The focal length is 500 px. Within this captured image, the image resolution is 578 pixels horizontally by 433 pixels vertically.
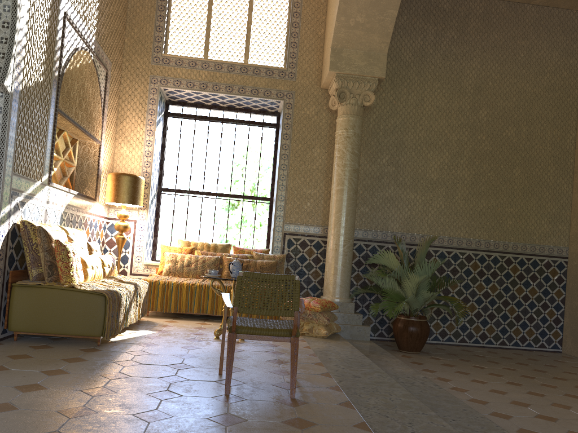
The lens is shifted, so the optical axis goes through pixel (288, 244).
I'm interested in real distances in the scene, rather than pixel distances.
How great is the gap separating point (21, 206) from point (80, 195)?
91.6 inches

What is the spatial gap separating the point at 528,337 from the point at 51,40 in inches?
454

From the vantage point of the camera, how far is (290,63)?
37.8 feet

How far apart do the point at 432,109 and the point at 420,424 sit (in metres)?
9.10

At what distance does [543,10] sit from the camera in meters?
12.1

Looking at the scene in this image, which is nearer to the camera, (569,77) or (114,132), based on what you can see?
(114,132)

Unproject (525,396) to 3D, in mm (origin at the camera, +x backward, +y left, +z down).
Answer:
(-7335, -3467, 2229)

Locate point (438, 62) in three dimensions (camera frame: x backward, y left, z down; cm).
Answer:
(-1185, -354, -431)

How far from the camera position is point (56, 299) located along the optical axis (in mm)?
6469

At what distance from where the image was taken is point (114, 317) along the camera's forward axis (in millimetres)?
6812

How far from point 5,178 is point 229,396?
3.99m

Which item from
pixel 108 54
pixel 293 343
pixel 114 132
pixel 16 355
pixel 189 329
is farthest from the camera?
pixel 114 132

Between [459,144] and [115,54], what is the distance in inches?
315

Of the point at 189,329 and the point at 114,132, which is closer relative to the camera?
the point at 189,329

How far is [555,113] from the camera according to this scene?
1211 centimetres

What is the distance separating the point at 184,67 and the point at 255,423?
927cm

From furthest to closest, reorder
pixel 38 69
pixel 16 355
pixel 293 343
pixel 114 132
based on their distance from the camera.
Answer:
pixel 114 132
pixel 38 69
pixel 16 355
pixel 293 343

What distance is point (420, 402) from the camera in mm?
5167

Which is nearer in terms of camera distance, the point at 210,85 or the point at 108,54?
the point at 108,54

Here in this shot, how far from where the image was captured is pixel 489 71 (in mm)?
11960

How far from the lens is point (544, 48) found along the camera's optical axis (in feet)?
39.7

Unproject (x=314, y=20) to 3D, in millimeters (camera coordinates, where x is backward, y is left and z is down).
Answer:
(-11596, -596, -5212)

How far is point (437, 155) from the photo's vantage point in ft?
38.7
